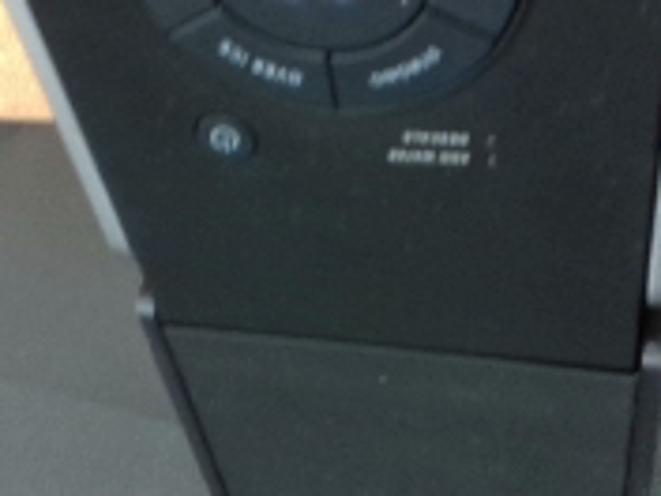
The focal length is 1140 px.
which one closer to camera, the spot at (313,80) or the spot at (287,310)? The spot at (313,80) is the nearer one.
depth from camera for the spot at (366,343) Somewhere near 259 mm.
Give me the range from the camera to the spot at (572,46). It's roughly 184 mm from the lens.
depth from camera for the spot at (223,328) It's about 267 mm away.
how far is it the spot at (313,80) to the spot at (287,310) Looks like 71 mm.
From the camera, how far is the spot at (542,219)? Approximately 216 mm.
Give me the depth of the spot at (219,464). It's roughly 319 mm from the lens.
